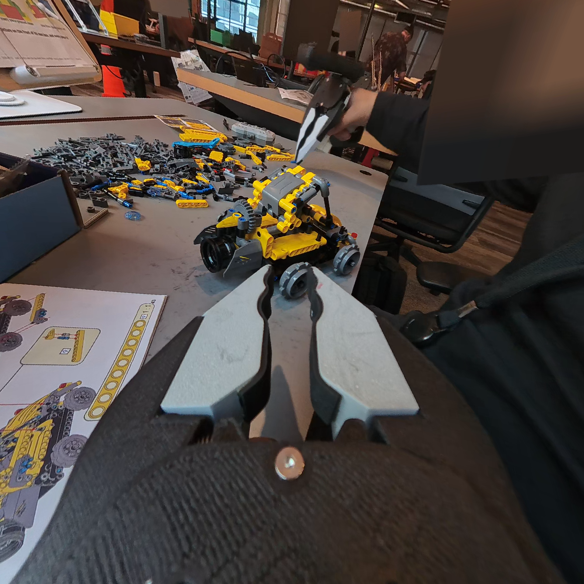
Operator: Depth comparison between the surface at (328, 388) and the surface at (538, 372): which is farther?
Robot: The surface at (538, 372)
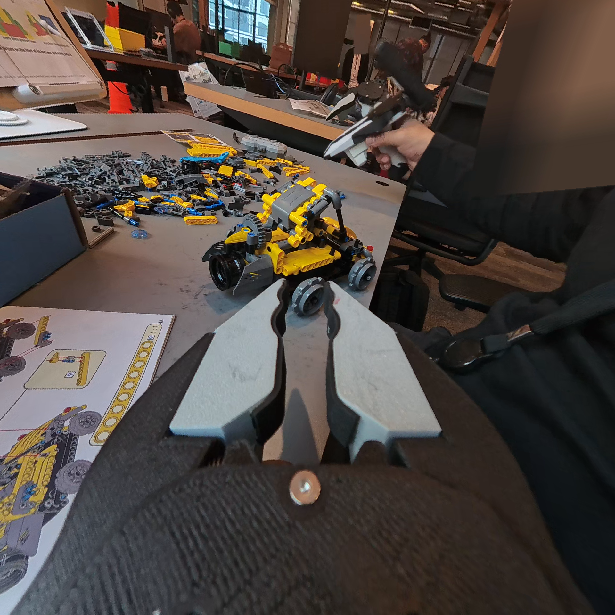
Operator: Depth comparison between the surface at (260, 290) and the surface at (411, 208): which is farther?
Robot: The surface at (411, 208)
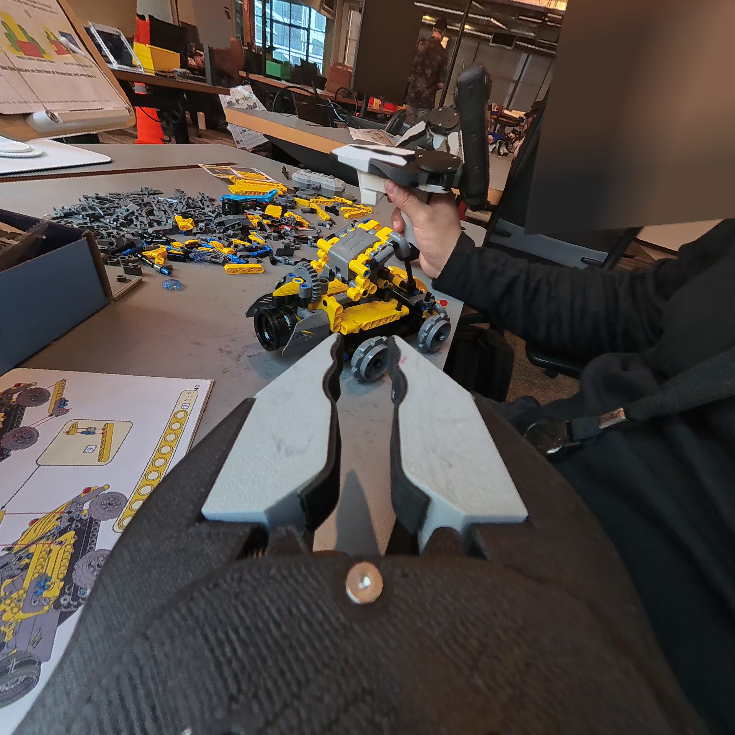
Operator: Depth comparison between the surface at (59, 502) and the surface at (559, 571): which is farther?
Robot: The surface at (59, 502)
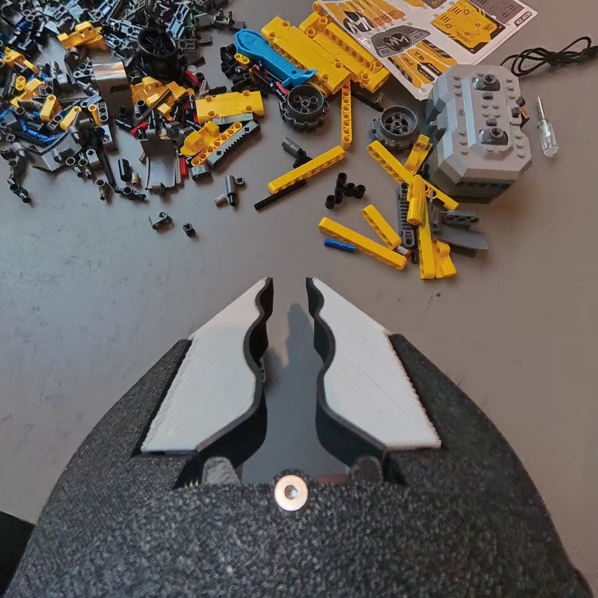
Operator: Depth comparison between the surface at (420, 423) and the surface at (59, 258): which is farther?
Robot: The surface at (59, 258)
